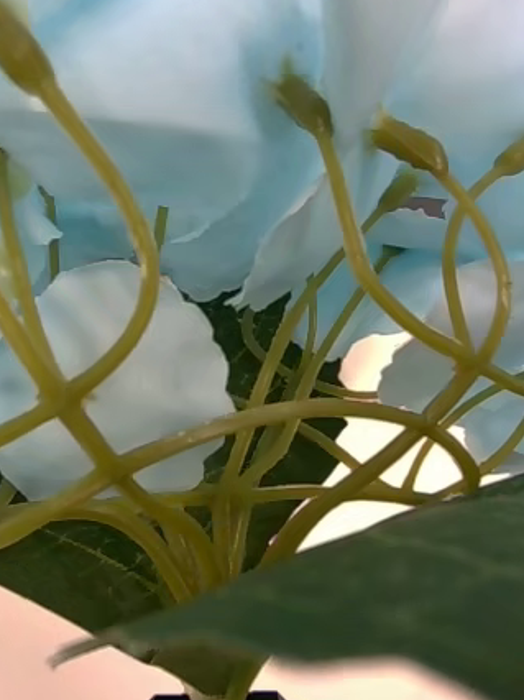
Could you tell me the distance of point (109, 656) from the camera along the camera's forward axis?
41.4 cm

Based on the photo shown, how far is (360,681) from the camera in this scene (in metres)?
0.345

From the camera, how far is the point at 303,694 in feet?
1.156

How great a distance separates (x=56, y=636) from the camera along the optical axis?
0.441m

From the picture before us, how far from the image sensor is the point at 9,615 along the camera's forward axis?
1.545 feet

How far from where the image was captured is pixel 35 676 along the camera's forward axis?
429 mm

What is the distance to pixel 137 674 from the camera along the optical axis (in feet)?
1.309
